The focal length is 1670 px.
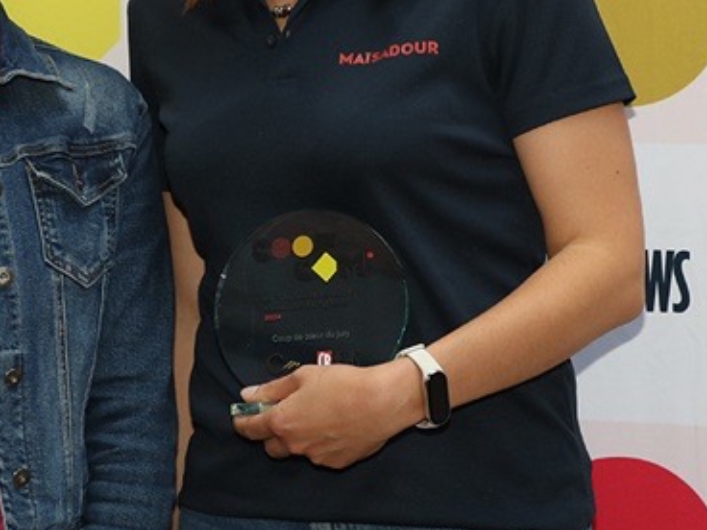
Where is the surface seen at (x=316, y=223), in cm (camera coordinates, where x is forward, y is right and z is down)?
(174, -4, -4)

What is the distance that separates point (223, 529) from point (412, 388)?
320mm

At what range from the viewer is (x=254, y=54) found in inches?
73.6

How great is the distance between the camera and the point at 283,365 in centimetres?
177

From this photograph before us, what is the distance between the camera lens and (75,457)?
1.83 m

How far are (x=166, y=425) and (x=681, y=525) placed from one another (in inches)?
36.6

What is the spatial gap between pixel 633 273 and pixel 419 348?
0.26 m

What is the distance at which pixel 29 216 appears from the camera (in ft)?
5.94

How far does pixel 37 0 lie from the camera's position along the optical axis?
2.42 m

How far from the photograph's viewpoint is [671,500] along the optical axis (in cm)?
251

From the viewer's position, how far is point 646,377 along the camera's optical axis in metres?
2.51

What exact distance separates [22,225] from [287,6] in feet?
1.28

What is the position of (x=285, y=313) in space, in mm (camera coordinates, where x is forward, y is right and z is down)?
(1751, -71, 51)

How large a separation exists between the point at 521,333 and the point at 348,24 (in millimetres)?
381

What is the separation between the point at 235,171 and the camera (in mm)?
1821

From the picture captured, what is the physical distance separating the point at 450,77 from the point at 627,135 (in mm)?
199

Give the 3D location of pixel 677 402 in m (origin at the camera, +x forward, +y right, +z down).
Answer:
(2.50, 0.46, 0.19)

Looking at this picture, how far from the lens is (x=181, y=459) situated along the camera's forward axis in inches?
78.7
